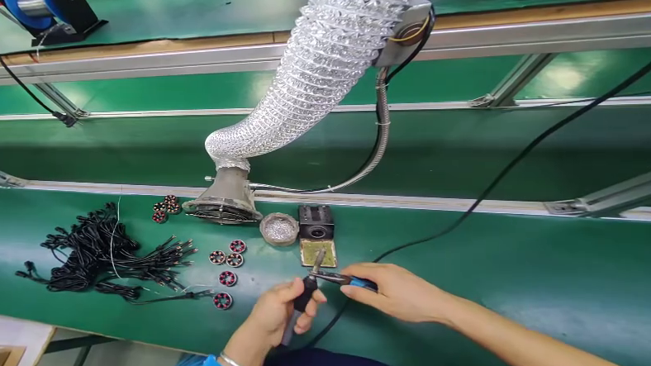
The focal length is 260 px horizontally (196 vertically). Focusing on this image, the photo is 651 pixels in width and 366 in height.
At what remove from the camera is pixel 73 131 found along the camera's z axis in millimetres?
826

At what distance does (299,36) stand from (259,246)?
0.56 m

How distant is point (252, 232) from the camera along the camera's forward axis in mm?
640

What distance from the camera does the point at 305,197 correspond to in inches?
26.34

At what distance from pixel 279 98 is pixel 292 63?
0.05 meters

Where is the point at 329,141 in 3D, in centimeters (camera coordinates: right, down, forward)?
(1.3, -17.4, 87.7)

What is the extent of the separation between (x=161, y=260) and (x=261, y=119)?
48.8 centimetres

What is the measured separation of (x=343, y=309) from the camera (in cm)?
60.4

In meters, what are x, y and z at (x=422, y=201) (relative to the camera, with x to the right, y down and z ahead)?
(0.215, 0.052, 0.745)

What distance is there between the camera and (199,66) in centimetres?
37.7

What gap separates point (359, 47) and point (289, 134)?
0.540ft

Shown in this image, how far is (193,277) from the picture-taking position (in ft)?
1.83

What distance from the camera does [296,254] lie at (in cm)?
63.1

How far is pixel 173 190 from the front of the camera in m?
0.69

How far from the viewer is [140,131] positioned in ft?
3.22

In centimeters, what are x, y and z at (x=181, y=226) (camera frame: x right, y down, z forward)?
(-35.9, 15.3, 62.3)

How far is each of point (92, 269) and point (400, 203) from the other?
0.74 meters
